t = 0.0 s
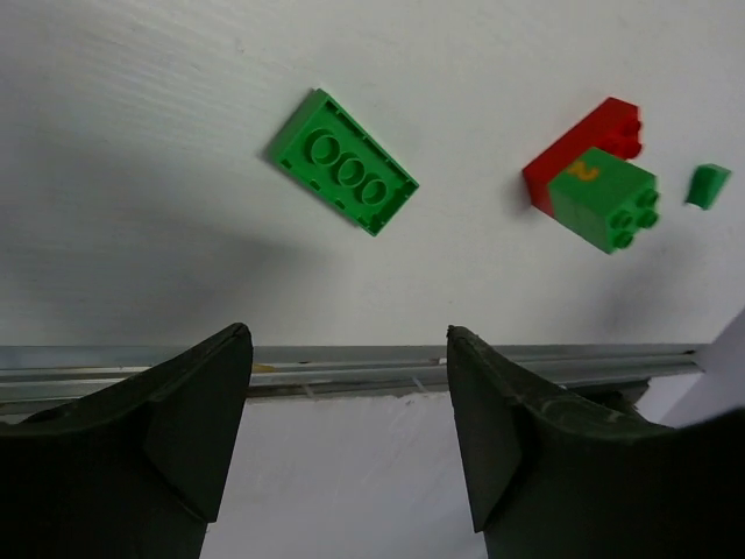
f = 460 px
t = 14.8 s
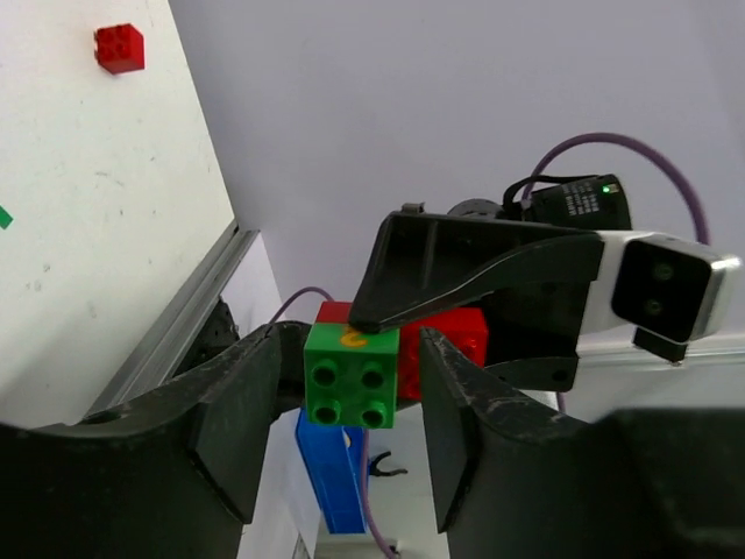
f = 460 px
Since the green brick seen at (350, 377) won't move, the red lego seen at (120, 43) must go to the right in the image to meet it.
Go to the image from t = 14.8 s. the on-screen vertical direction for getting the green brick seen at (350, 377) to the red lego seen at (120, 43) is up
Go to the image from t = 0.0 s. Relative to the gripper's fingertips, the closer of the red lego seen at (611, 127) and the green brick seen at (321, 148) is the green brick.
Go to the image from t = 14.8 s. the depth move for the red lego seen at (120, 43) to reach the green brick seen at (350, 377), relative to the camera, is closer
